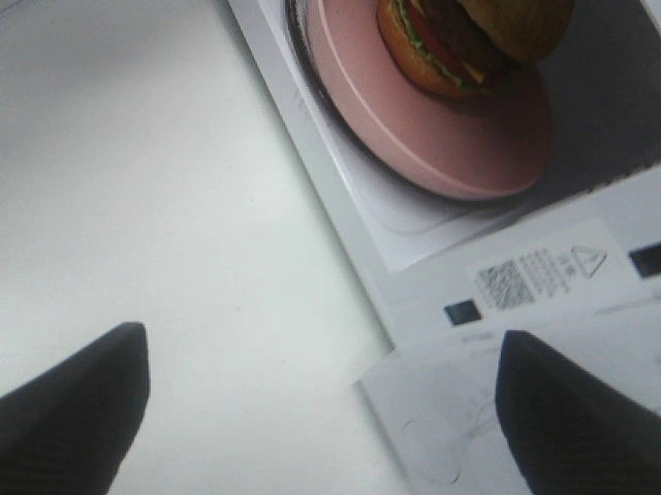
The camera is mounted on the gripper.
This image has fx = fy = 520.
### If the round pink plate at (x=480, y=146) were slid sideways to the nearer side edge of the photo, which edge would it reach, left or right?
Right.

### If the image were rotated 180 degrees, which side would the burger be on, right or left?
Left.

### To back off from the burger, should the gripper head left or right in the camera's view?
Left.

